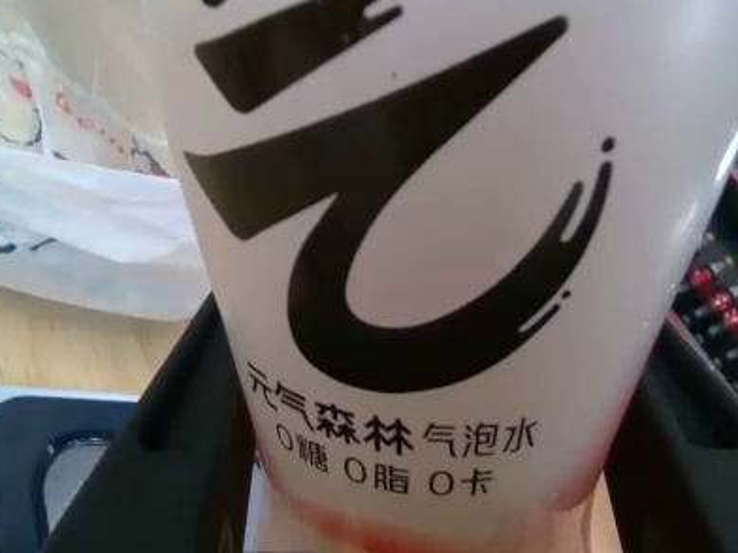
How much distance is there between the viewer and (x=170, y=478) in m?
0.072

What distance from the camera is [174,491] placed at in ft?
0.231

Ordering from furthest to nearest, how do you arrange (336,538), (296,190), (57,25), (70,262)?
(57,25) > (70,262) > (336,538) > (296,190)

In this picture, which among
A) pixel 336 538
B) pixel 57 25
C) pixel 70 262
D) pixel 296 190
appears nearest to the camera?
pixel 296 190

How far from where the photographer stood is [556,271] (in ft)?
0.204

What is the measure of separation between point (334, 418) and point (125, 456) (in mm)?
26

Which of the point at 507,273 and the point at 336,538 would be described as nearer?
the point at 507,273

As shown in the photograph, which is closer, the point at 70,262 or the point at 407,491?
the point at 407,491

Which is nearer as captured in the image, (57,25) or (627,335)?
(627,335)

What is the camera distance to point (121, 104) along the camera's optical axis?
1.343ft

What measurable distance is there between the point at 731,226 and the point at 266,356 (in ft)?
8.742

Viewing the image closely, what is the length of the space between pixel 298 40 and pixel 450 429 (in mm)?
46

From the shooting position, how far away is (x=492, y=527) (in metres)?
0.081

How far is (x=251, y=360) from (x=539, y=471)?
39mm

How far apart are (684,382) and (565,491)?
2.4 cm

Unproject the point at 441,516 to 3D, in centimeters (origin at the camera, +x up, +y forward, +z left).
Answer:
(-3.2, 8.0, -0.9)

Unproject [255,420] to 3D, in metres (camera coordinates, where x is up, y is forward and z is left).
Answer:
(-0.020, 0.087, 0.016)

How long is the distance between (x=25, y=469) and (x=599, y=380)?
0.114 meters

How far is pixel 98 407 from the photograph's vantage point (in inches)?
5.75

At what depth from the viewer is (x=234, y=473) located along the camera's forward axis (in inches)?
3.23

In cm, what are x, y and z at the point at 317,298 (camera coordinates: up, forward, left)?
(-0.2, 6.6, 0.6)

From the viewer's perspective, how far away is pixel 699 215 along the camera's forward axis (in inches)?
2.61

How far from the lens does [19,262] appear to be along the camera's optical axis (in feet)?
0.706
